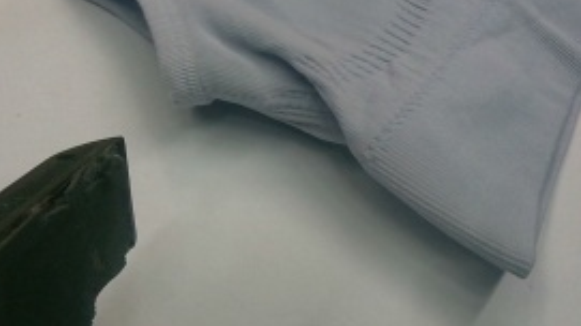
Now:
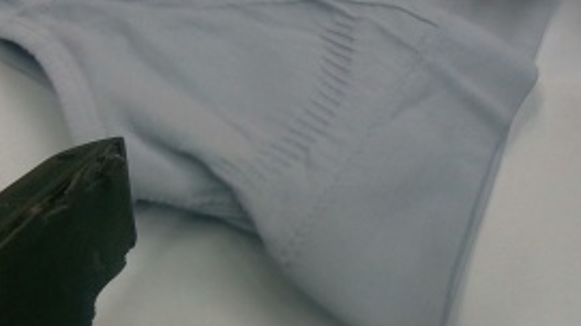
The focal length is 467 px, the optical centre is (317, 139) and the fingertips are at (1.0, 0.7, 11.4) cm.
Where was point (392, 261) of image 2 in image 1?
[480, 168]
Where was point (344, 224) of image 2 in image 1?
[430, 127]
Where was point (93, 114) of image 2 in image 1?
[174, 14]
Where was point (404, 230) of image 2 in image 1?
[491, 144]
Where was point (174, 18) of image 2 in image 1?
out of view
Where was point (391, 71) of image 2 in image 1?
[471, 3]
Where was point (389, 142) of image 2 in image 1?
[471, 65]
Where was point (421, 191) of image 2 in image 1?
[506, 113]
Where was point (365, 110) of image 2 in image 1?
[446, 34]
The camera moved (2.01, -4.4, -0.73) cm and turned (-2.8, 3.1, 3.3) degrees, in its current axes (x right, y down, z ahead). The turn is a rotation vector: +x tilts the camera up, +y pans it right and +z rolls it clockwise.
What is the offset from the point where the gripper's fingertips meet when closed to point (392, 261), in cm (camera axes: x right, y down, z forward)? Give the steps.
Same point in image 1: (480, 168)
Lens distortion: small
With the camera's turn undone = (480, 168) rotated by (2.8, -3.1, -3.3) degrees = (453, 136)
Disparity in y = 136 − 261 = -125 px
Pixels from centre = 136 − 139 = -3 px
Depth = (focal length × move down − pixels from centre × move ahead) / disparity = (467 × (-4.4) − (-3) × (-0.73)) / (-125) = (-2054.8 − 2.19) / (-125) = -2056.99 / (-125) = 16.5 cm
Right of the camera = (x − centre x) × depth / focal length = (392 − 317) × 16.5 / 467 = 2.6 cm
Down from the camera = (y − centre y) × depth / focal length = (261 − 139) × 16.5 / 467 = 4.3 cm
From the fingertips = (right, down, depth) − fingertips = (2.6, 4.3, 16.5) − (1.0, 0.7, 11.4) = (1.6, 3.6, 5.1) cm
Between the fingers? no
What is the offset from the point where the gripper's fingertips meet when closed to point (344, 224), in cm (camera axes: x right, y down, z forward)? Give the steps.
Same point in image 1: (430, 127)
Lens distortion: small
With the camera's turn undone = (430, 127) rotated by (2.8, -3.1, -3.3) degrees = (402, 99)
Disparity in y = 99 − 224 = -125 px
Pixels from centre = 99 − 139 = -40 px
Depth = (focal length × move down − pixels from centre × move ahead) / disparity = (467 × (-4.4) − (-40) × (-0.73)) / (-125) = (-2054.8 − 29.2) / (-125) = -2084 / (-125) = 16.7 cm
Right of the camera = (x − centre x) × depth / focal length = (344 − 317) × 16.7 / 467 = 1.0 cm
Down from the camera = (y − centre y) × depth / focal length = (224 − 139) × 16.7 / 467 = 3.0 cm
From the fingertips = (right, down, depth) − fingertips = (1.0, 3.0, 16.7) − (1.0, 0.7, 11.4) = (0.0, 2.3, 5.3) cm
Between the fingers? no
